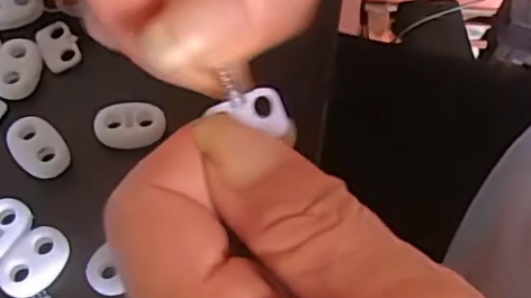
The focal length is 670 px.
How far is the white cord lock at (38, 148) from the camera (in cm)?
21.3
